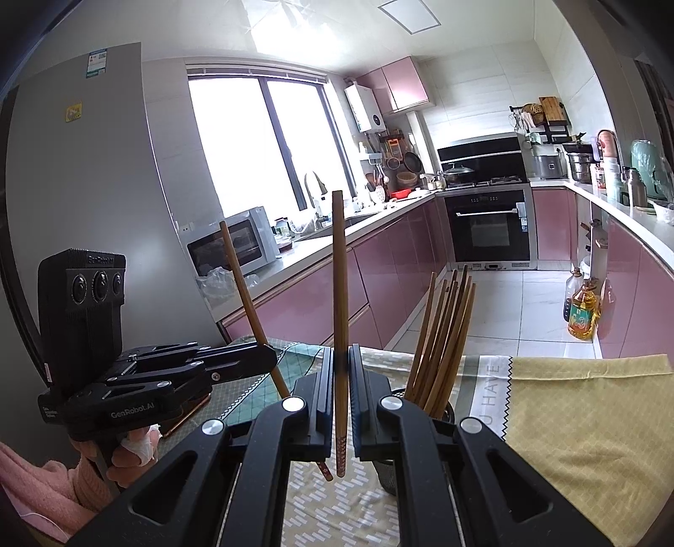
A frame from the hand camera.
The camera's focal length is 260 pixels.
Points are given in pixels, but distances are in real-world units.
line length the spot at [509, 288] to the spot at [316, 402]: 2165 millimetres
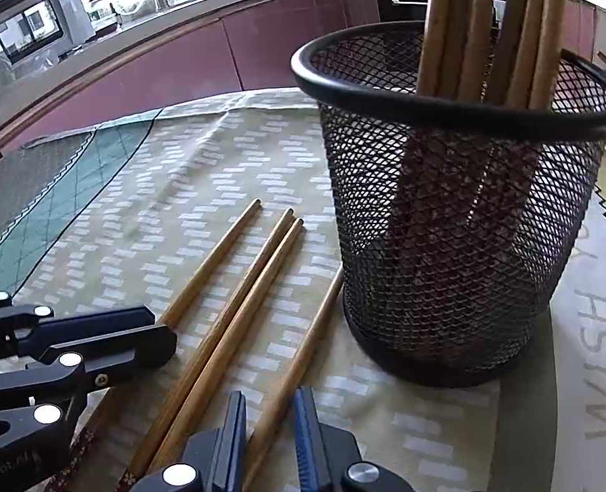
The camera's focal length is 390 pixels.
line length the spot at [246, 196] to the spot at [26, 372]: 154 millimetres
